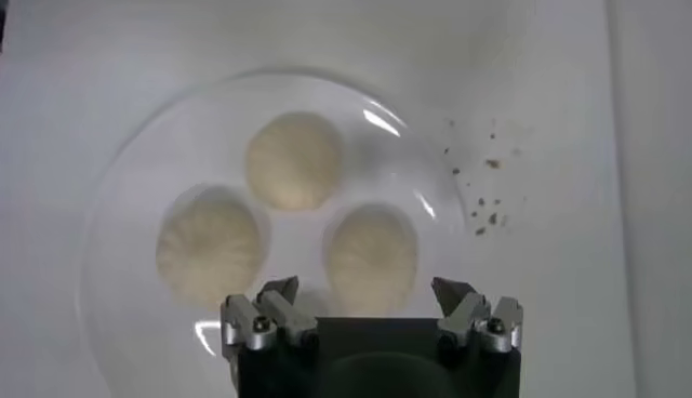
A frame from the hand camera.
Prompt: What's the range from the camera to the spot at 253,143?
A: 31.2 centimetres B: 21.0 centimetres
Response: A

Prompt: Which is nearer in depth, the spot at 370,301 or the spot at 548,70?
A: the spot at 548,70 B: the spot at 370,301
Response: B

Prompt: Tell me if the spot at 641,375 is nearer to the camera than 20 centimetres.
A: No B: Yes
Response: A

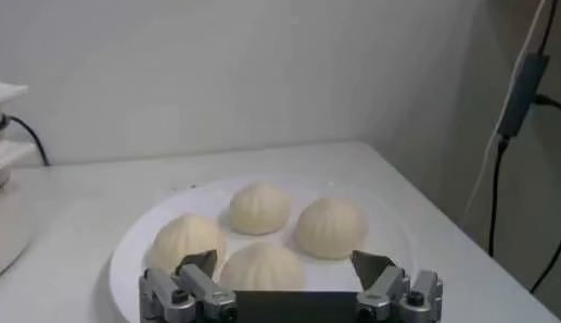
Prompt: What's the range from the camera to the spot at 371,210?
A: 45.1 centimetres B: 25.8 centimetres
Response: A

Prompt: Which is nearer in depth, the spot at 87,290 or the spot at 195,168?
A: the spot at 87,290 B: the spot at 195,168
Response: A

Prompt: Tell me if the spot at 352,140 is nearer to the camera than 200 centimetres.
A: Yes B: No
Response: A

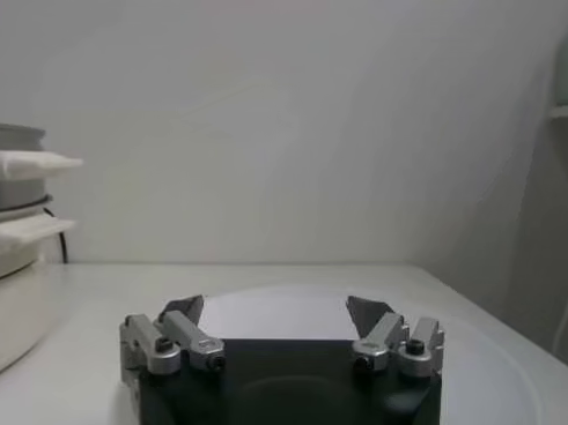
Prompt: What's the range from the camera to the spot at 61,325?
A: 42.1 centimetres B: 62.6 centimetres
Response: A

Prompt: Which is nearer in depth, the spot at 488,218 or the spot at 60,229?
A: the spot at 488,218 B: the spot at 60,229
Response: B

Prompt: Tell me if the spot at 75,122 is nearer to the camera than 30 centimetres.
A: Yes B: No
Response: B

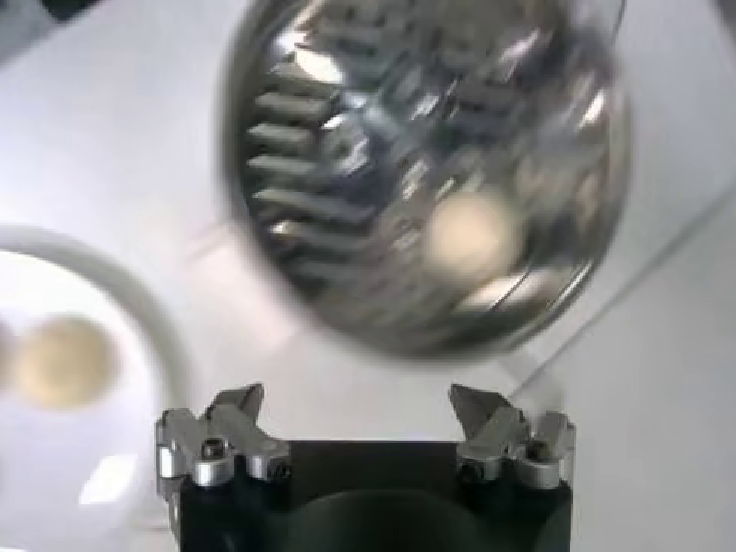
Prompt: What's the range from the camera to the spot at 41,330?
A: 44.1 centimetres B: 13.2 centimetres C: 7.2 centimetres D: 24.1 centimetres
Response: A

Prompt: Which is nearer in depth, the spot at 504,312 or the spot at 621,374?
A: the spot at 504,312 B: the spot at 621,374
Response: A

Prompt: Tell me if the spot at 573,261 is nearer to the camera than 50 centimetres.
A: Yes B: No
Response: A

